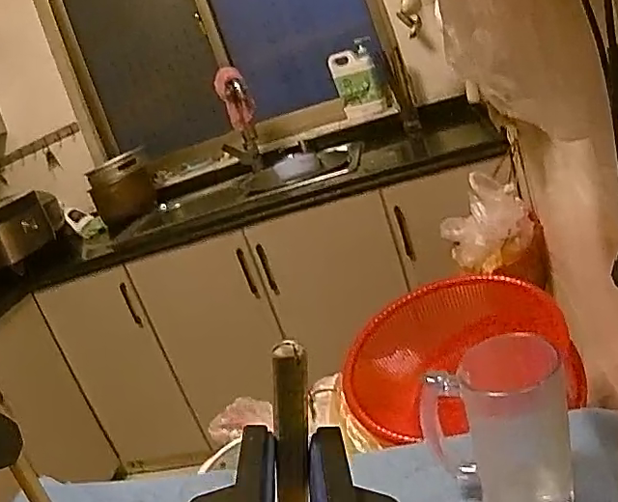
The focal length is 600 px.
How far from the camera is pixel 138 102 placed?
209.3 cm

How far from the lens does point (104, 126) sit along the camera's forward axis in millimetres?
2137

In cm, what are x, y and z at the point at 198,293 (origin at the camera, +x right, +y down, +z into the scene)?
(-30.4, 11.7, 161.1)

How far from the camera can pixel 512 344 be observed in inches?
17.19

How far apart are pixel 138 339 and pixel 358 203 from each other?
76.8 cm

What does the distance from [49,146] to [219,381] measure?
44.98 inches

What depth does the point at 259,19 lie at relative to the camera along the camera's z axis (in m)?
1.942

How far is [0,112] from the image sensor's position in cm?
206.6

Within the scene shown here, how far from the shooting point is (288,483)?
0.379 ft

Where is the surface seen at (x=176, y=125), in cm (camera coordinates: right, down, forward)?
(-48.2, -46.2, 210.7)

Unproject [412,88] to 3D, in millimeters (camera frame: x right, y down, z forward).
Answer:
(338, -529, 1859)

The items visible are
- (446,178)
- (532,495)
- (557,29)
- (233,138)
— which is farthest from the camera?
(233,138)

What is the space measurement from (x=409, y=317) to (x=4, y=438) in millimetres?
836

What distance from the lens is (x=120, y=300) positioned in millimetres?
1653

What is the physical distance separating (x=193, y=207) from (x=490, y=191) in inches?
38.24

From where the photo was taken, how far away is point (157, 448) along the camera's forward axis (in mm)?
1850

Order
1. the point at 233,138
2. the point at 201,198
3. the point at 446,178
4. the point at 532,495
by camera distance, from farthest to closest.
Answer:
the point at 233,138, the point at 201,198, the point at 446,178, the point at 532,495

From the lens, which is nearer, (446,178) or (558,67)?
(558,67)

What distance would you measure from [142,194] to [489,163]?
3.784 feet

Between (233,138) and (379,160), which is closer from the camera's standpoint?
(379,160)

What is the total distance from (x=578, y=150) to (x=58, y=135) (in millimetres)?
1897

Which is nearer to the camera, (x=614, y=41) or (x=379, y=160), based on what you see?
(x=614, y=41)

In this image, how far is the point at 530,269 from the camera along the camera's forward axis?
3.988 feet
